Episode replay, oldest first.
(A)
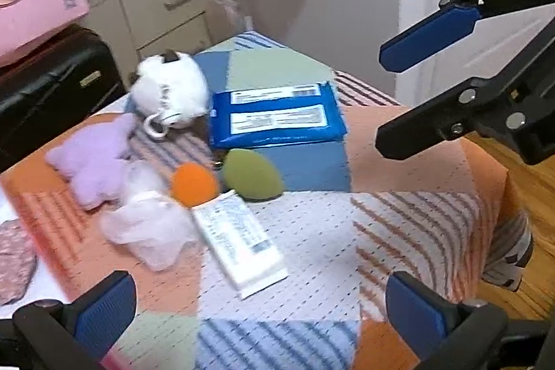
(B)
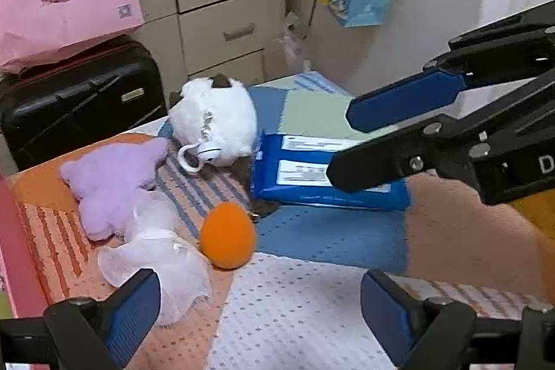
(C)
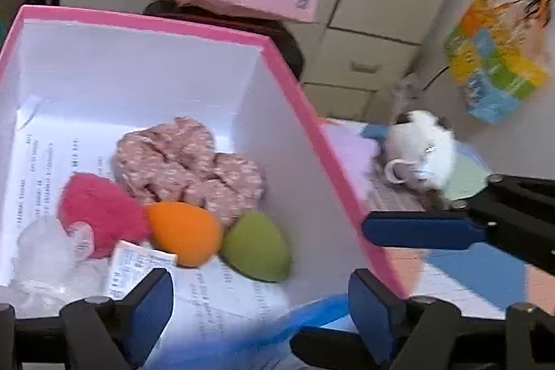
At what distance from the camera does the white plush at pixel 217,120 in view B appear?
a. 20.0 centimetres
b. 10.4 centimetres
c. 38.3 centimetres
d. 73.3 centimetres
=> c. 38.3 centimetres
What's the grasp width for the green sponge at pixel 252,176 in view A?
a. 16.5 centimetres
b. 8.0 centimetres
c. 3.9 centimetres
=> c. 3.9 centimetres
